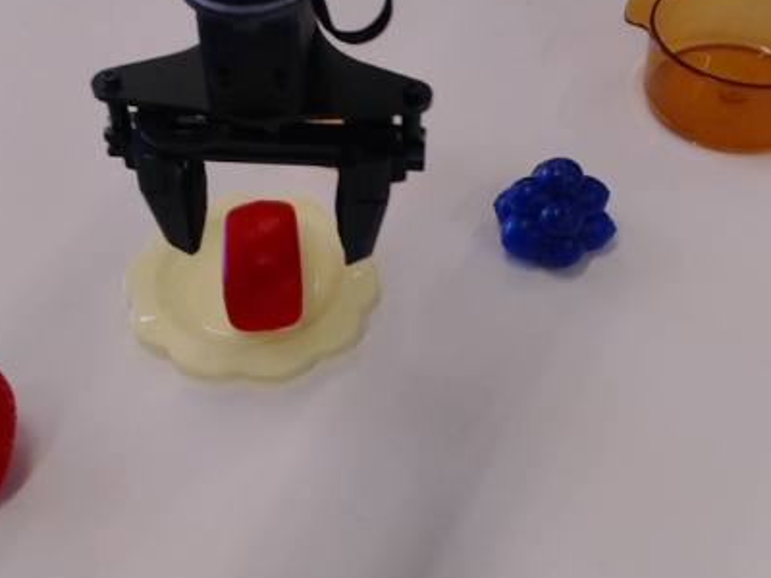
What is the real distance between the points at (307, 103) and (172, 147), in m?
0.046
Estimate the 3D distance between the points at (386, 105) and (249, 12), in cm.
5.8
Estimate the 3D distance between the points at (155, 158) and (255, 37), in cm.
5.8
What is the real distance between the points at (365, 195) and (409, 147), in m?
0.020
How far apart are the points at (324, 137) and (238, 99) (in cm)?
3.5
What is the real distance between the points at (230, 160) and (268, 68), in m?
0.047
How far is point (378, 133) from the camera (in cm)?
35.6
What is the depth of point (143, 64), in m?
0.362
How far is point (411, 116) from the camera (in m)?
0.349
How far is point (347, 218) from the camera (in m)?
0.374
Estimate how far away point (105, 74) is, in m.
0.360
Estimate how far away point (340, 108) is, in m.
0.348
